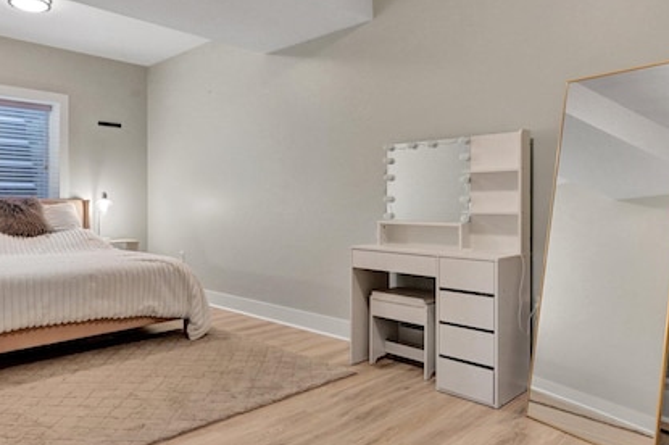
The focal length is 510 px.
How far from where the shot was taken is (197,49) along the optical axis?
504 centimetres

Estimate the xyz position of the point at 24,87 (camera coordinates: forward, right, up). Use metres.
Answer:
(4.76, -3.02, 1.31)

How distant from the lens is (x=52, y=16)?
4.15 m

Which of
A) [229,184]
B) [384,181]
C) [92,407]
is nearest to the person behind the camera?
[92,407]

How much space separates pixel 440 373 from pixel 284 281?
5.86ft

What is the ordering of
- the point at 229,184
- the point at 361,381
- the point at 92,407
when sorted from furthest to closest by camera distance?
the point at 229,184 → the point at 361,381 → the point at 92,407

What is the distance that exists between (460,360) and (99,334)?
7.73ft

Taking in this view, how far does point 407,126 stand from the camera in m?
3.42

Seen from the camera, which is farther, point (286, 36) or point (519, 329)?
point (286, 36)

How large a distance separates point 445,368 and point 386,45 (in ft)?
6.92

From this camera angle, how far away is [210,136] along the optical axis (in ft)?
16.1

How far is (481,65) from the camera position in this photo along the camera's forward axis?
10.0 feet

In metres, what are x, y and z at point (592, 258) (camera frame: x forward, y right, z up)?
(2.44, 1.16, -0.16)

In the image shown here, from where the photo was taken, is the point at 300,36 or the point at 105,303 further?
the point at 300,36

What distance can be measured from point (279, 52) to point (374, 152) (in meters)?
1.32

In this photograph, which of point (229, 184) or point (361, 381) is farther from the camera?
point (229, 184)

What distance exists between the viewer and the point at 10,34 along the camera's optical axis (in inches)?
180

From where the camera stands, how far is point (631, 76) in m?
2.39

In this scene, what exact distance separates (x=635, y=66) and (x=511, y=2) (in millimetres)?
780

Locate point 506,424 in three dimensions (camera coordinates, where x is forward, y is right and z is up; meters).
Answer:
(2.38, 0.76, -0.90)

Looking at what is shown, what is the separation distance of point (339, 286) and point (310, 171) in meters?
0.91

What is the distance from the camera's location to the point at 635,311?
2.28 metres

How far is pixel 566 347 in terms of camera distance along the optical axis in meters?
2.46
